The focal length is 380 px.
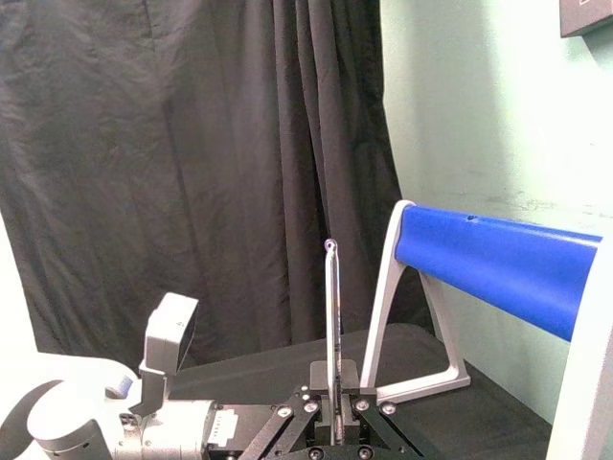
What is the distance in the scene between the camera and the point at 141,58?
44.76 inches

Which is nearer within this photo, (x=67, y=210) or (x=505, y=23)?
(x=505, y=23)

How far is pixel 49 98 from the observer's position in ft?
3.953

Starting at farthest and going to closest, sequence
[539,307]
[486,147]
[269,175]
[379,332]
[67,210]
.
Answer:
[67,210]
[269,175]
[486,147]
[379,332]
[539,307]

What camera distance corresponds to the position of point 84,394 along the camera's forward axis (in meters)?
0.328

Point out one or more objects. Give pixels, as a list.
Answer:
- rod (331, 317)

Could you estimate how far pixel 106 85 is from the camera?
116.7 centimetres

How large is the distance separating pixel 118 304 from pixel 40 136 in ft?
2.001

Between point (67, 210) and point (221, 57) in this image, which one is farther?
point (67, 210)

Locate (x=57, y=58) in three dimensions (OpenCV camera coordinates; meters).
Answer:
(-0.797, -0.560, 1.180)

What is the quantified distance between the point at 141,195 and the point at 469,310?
1.054m

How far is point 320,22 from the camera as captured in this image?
32.75 inches

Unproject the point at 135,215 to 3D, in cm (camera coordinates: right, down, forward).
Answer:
(-57.1, -6.8, 122.7)

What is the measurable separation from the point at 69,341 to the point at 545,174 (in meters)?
1.544

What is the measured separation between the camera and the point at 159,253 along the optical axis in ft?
4.063

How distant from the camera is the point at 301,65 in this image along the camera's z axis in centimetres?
91.1

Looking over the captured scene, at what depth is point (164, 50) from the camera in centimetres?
112.3

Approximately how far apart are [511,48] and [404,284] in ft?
2.075
